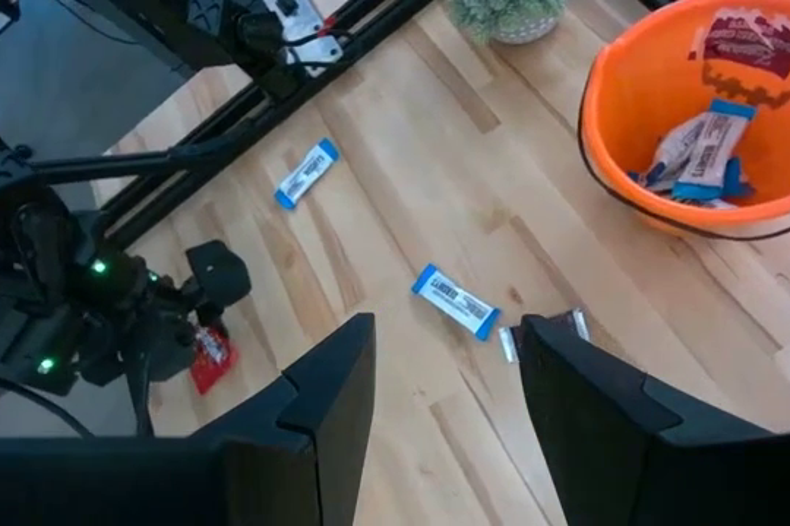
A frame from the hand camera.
jaw tips to the orange bucket at (776, 56) forward along the gripper's axis (cm):
27.3
the orange bucket at (776, 56) left/right from fingers (cm):
right by 24.9
Aim at the orange bucket at (776, 56) image vertical direction:
up
